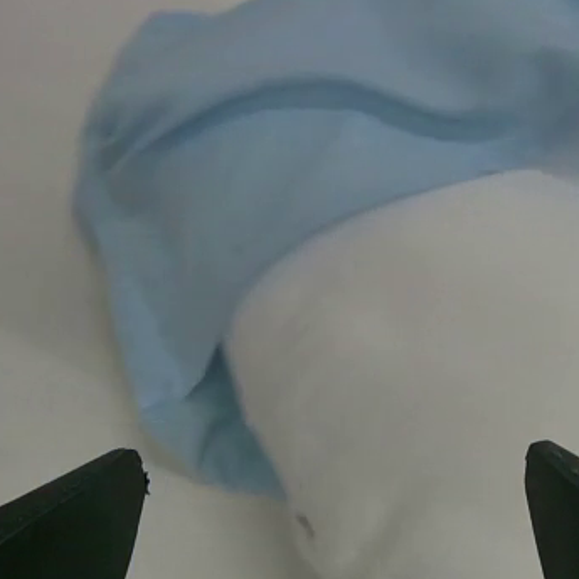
* **the pillowcase at (x=371, y=116) ahead of fingertips along the tool axis:** 35 cm
